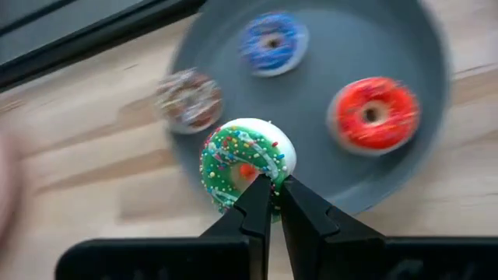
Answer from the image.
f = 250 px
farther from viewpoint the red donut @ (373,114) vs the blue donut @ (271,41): the blue donut
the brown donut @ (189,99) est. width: 0.050 m
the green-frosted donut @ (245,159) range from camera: 0.106 m
